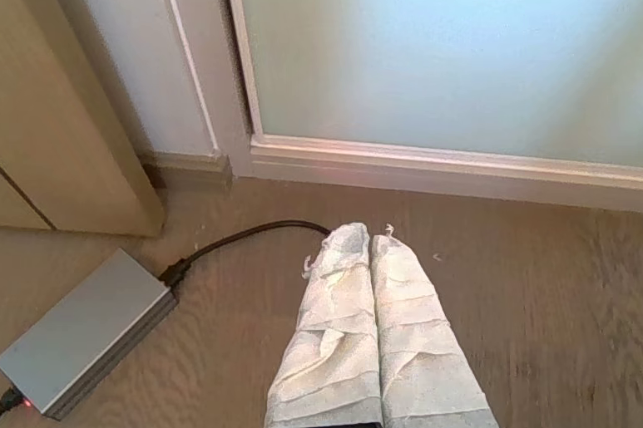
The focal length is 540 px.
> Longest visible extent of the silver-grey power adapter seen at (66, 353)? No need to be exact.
About 217 mm.
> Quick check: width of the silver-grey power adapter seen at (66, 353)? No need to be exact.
Something like 114 mm.
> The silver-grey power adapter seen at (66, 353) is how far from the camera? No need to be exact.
Depth: 691 mm.
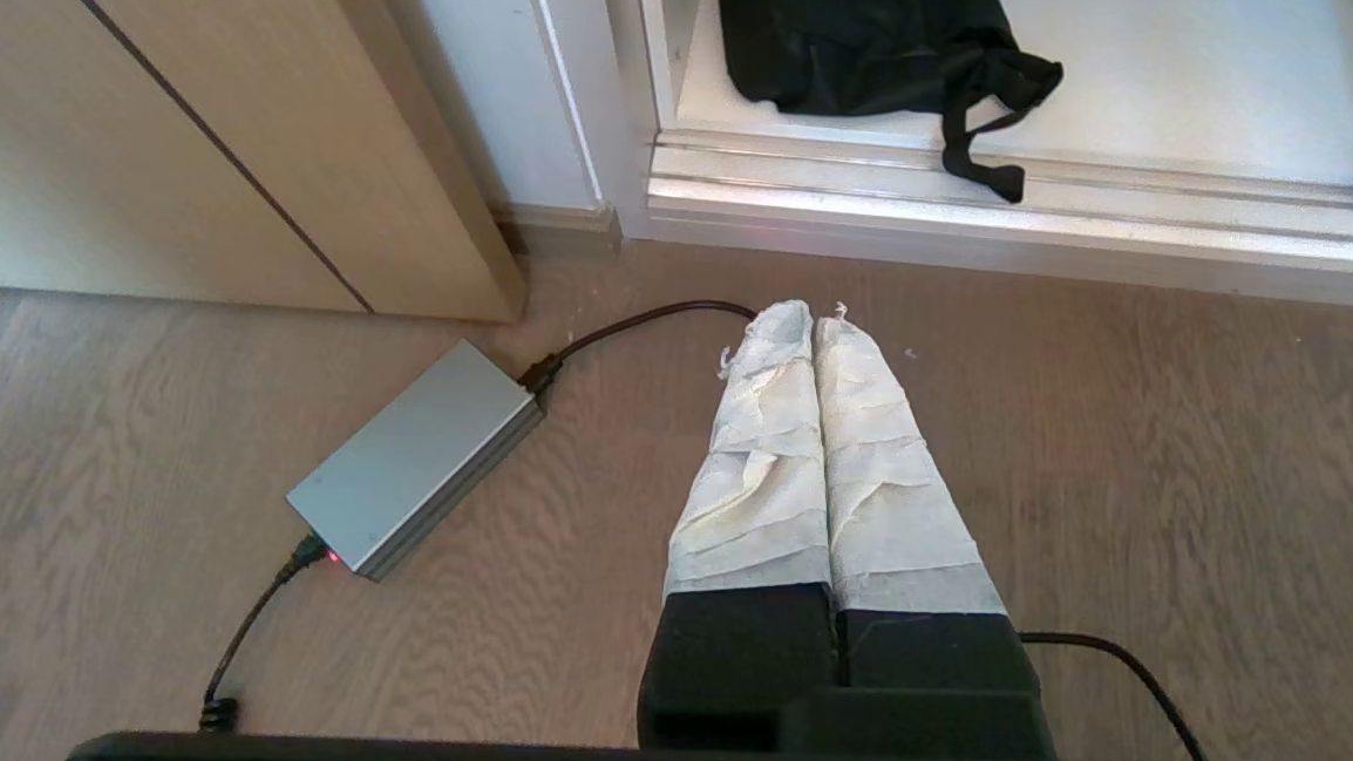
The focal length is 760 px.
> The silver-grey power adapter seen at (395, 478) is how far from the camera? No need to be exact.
Depth: 696 mm.
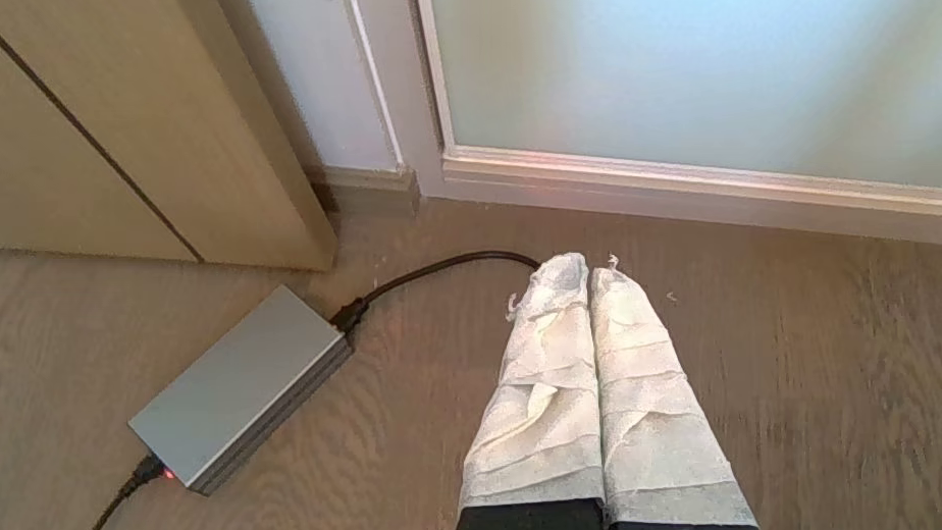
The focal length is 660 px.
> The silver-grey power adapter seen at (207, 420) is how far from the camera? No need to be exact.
Depth: 689 mm.
